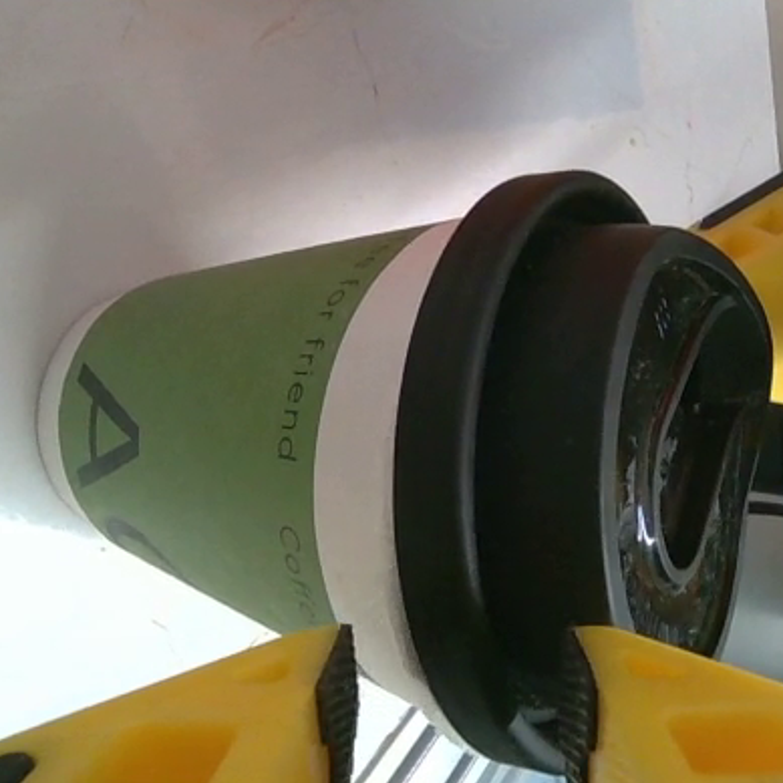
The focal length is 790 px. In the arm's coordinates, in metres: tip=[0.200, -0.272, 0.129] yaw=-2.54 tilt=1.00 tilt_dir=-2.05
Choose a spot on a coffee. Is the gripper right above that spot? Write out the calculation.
Coffee: at (264, 435)
Spot straight below the gripper: (457, 665)
Gap right in the picture ≈ -0.004 m
Gap up in the picture ≈ 0.026 m
Picture right, in the arm's axes = (cos(yaw), sin(yaw)) = (cos(-2.54), sin(-2.54)) = (-0.824, -0.566)
Picture up, in the arm's axes = (-sin(yaw), cos(yaw)) = (0.566, -0.824)
Move = gap right * picture right + gap up * picture up = -0.004 * (-0.824, -0.566) + 0.026 * (0.566, -0.824) = (0.018, -0.019) m
New position = tip + move = (0.200, -0.272) + (0.018, -0.019) = (0.218, -0.291) m
Length of the move = sqrt(0.018^2 + (-0.019)^2) = 0.026 m
Lined up (within 0.02 m)? 0.026 >= 0.02, so no
